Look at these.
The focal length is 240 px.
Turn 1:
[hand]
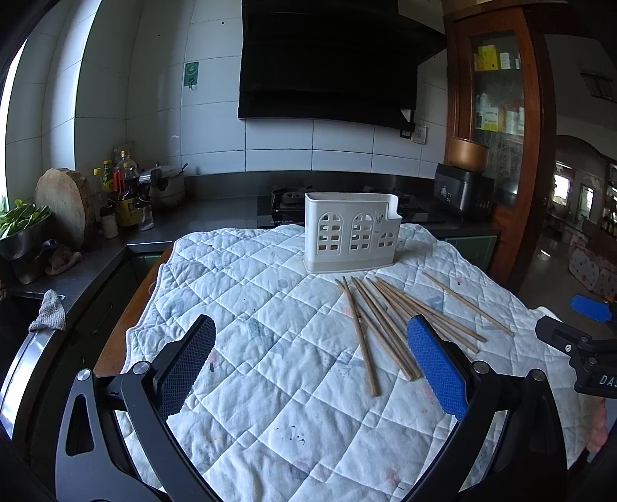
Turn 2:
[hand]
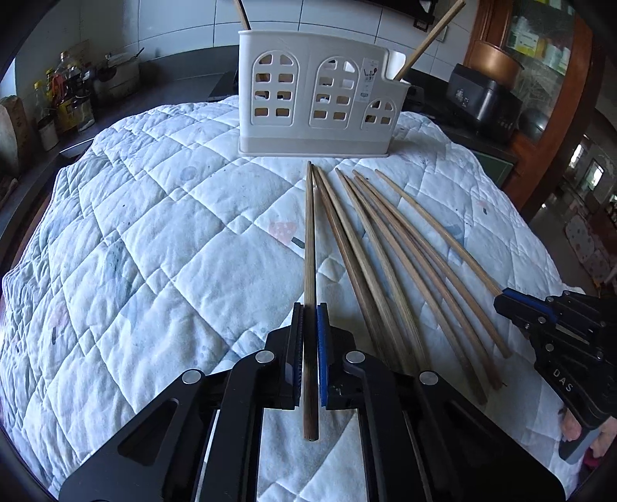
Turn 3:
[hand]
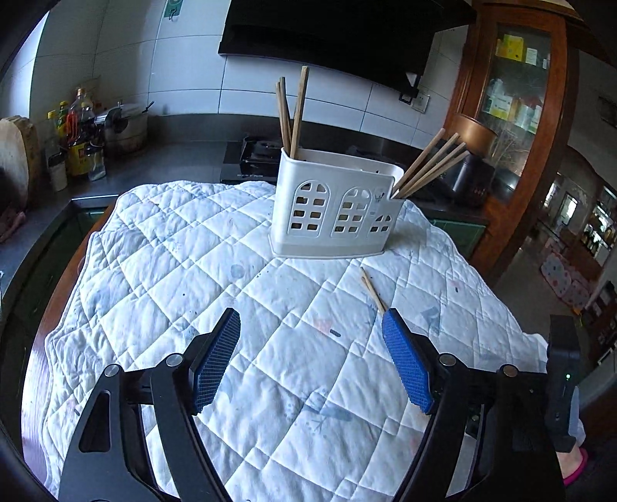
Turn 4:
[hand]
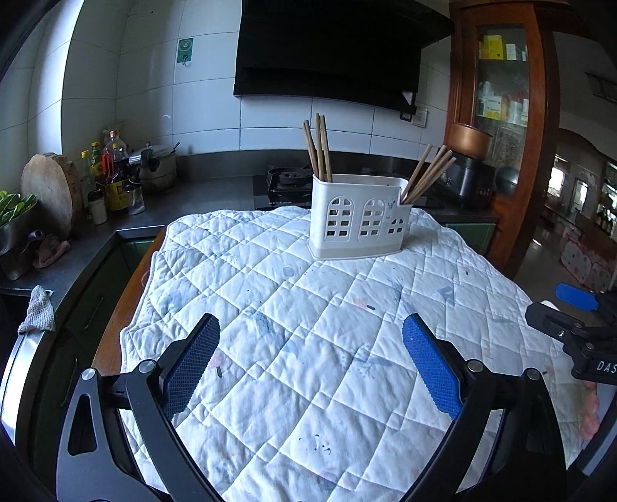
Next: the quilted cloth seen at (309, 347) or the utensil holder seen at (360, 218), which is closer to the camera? Depth-wise, of the quilted cloth seen at (309, 347) and the utensil holder seen at (360, 218), the nearer is the quilted cloth.
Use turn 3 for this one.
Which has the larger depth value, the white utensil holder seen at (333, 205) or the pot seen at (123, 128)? In terms of distance to the camera, between the white utensil holder seen at (333, 205) and the pot seen at (123, 128) the larger belongs to the pot.
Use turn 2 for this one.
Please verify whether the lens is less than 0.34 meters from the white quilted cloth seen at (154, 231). yes
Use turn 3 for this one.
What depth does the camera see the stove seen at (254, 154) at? The distance from the camera to the stove seen at (254, 154) is 0.699 meters.
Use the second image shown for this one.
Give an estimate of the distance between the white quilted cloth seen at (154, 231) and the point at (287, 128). The 3D distance between the white quilted cloth seen at (154, 231) and the point at (287, 128) comes to 0.167 meters.
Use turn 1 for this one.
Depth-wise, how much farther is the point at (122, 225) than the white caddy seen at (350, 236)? Relative to the camera, the point at (122, 225) is deeper than the white caddy seen at (350, 236) by 0.235 meters.
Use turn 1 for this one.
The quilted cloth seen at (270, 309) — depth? Measured from the camera, the quilted cloth seen at (270, 309) is 0.351 meters away.
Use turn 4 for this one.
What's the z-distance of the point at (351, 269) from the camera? The range from the camera to the point at (351, 269) is 0.405 meters.
